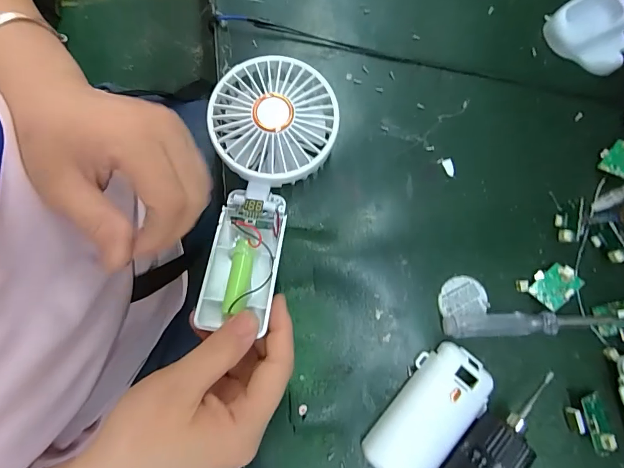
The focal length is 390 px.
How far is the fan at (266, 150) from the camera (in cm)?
26.3
